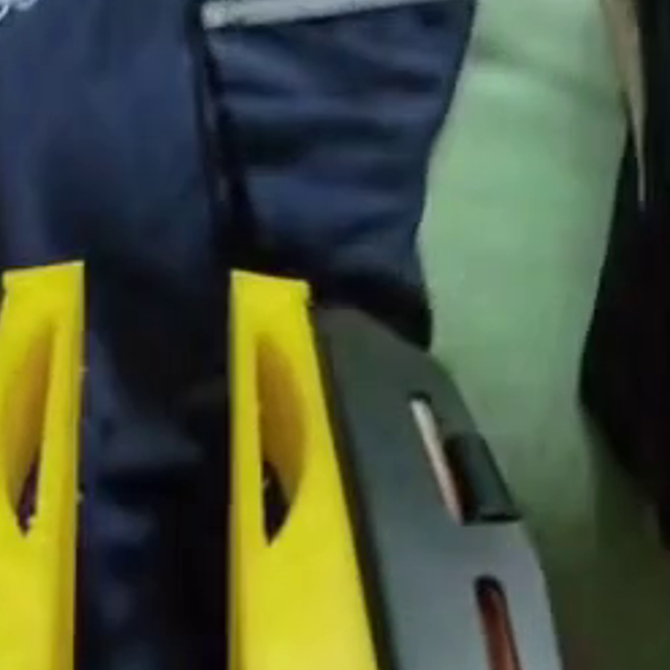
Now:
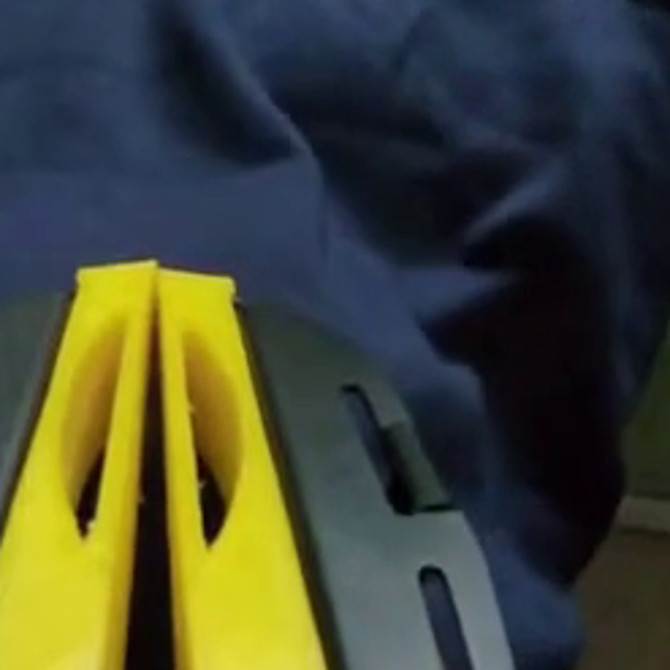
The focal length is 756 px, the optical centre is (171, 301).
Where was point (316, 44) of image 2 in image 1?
[95, 185]
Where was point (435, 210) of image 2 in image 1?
[165, 369]
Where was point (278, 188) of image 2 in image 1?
hidden
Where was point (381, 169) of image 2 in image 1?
[124, 322]
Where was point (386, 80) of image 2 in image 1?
[151, 235]
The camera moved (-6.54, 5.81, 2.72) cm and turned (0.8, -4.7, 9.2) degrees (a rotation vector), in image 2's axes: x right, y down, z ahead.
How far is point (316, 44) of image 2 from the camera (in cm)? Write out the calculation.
Same point in image 1: (95, 185)
Lens distortion: too large to triangulate
Depth by eye ≈ 26.8 cm
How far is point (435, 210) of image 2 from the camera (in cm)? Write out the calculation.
Same point in image 1: (165, 369)
Lens distortion: too large to triangulate
Depth by eye ≈ 24.9 cm
